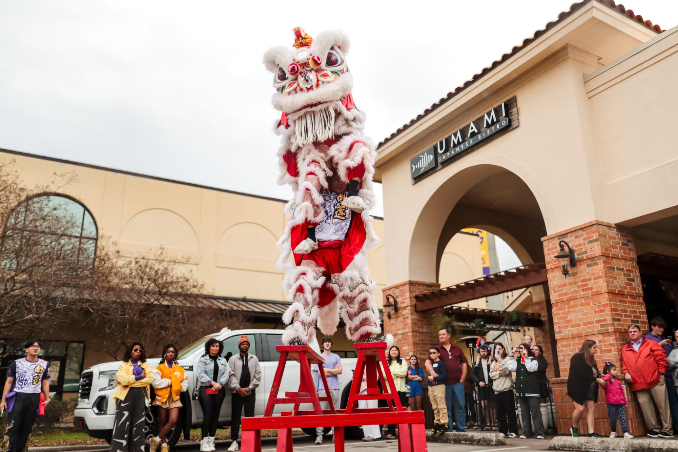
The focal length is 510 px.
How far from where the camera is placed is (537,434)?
7.93m

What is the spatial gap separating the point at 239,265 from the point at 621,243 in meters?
15.4

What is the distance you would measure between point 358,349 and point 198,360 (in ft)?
17.3

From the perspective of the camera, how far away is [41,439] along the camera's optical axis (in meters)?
9.79

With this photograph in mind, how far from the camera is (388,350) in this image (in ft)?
30.6

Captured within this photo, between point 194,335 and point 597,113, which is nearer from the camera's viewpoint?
point 597,113

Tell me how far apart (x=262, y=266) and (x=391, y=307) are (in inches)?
419

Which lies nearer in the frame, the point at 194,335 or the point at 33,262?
the point at 33,262

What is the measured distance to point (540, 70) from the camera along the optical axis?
904 centimetres

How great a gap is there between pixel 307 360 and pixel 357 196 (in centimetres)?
126

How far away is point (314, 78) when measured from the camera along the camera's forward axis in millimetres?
3920

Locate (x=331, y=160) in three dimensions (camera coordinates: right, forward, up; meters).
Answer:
(-0.06, 4.00, 0.51)

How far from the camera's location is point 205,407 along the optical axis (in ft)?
24.5

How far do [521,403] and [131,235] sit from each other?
1513 cm

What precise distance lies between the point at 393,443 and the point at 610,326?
12.1 feet

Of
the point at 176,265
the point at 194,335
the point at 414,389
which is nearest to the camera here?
the point at 414,389

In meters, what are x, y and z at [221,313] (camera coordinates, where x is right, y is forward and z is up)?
(-3.91, 17.03, -2.90)

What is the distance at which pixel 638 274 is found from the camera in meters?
8.05

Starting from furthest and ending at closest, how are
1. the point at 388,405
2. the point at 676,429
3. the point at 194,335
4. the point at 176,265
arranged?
the point at 176,265 > the point at 194,335 > the point at 676,429 > the point at 388,405

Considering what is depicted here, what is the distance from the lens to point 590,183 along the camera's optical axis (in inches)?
316

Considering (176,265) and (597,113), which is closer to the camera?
(597,113)

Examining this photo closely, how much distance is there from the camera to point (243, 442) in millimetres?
3125

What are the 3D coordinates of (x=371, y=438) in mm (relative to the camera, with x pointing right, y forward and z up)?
(560, 8812, -3661)
